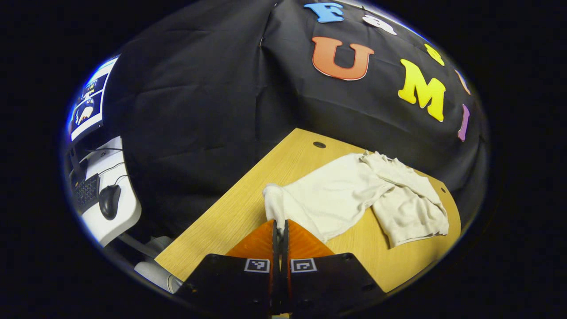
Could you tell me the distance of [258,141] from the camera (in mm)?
767

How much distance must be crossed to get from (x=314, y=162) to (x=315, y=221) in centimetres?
21.8

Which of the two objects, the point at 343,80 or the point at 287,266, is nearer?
the point at 287,266

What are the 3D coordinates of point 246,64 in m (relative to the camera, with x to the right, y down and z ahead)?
(-0.168, -0.515, 0.488)

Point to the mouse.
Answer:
[109,200]

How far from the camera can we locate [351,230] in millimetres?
204

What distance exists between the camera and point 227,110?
1.856 ft

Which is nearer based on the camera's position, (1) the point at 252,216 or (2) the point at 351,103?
(1) the point at 252,216

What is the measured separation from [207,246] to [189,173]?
1.889 ft

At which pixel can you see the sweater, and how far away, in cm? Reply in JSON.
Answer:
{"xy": [340, 194], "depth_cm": 27.4}

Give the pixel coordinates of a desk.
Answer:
[112,221]

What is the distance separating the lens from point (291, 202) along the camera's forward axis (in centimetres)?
17.7

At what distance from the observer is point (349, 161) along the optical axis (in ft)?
1.270

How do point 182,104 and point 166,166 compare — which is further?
point 166,166

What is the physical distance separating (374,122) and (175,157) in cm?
93.1

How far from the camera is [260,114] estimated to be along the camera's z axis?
69.3 cm

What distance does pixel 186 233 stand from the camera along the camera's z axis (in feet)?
0.476

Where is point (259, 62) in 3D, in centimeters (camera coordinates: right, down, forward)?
(-11.4, -55.2, 51.8)

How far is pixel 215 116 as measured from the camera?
0.542m

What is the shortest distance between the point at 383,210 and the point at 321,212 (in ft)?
0.503
